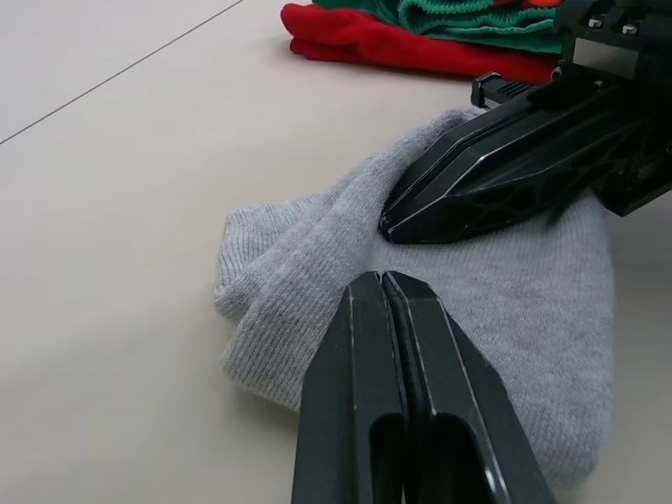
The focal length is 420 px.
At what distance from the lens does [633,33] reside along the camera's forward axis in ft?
0.355

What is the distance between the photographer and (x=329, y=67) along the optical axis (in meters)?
0.267

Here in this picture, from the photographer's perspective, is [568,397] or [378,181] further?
[378,181]

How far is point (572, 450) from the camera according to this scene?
73mm

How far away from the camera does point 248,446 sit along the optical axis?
9.0 centimetres

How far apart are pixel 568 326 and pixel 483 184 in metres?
0.042

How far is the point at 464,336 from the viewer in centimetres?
6.9

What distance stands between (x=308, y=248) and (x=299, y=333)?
0.067 ft

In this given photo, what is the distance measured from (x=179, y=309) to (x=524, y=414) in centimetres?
9.4

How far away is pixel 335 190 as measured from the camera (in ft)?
0.395

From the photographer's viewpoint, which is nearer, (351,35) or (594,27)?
(594,27)

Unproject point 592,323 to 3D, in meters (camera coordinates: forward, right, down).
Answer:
(0.092, 0.058, 0.016)

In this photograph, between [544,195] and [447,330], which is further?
[544,195]

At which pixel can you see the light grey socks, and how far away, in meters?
(504, 315), 0.099 meters

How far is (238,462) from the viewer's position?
0.089 metres

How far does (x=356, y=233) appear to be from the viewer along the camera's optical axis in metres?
0.106

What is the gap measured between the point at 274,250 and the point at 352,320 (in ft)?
0.138

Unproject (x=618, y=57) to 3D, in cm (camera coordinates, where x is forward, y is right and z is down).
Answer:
(11.4, 7.9, -5.4)
